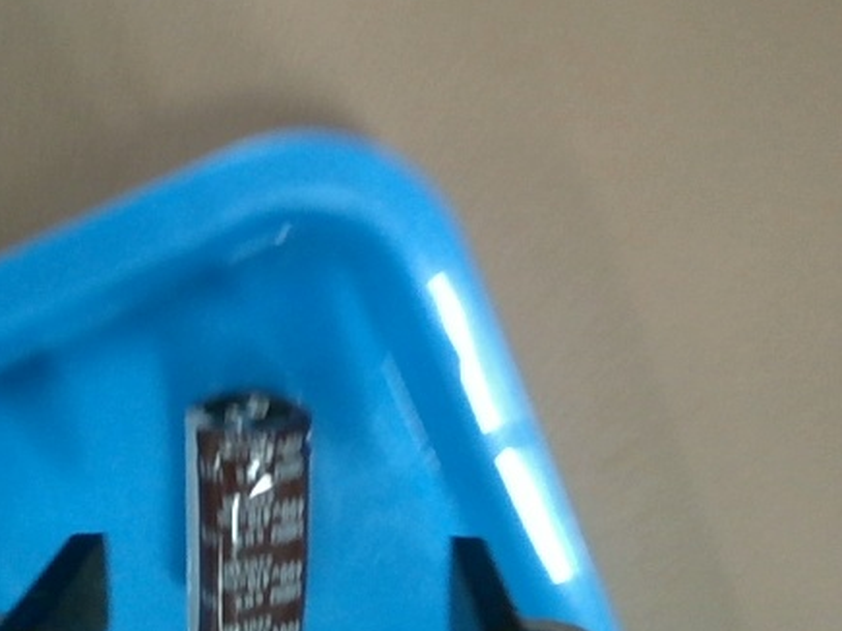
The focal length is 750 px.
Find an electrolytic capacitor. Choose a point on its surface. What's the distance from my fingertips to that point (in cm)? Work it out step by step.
Where the fingertips would meet: at (276, 592), depth ~ 16.4 cm
Electrolytic capacitor: at (248, 529), depth ~ 17.9 cm
Forward = object depth - fingertip depth = 17.9 - 16.4 = 1.5 cm
Right of the fingertips ~ -0.8 cm
Down from the fingertips ~ -1.0 cm
Straight-line distance = sqrt(forward**2 + right**2 + down**2) = sqrt(1.5**2 + (-0.8)**2 + (-1.0)**2) = 2.0 cm
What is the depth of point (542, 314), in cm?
19.6
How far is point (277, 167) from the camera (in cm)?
14.8
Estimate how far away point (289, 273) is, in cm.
18.5
